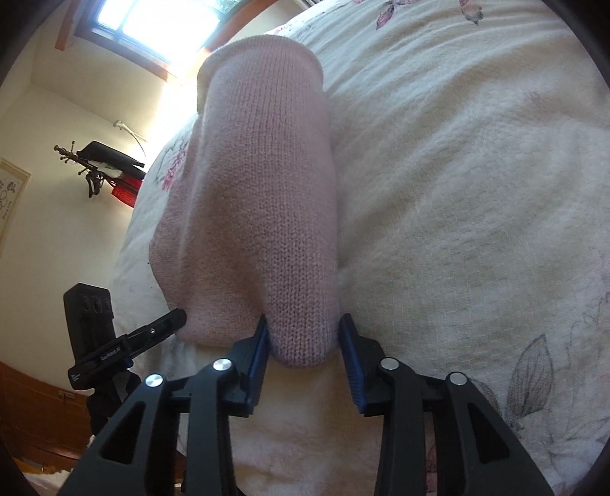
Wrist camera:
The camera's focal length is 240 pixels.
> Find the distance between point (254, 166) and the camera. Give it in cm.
10.6 cm.
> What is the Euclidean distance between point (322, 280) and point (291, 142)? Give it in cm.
7.2 cm.
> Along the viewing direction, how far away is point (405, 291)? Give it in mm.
94 mm.
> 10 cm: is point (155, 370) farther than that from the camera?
Yep.
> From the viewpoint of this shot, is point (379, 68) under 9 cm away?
Nope.
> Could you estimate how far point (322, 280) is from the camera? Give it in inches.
4.1 in.
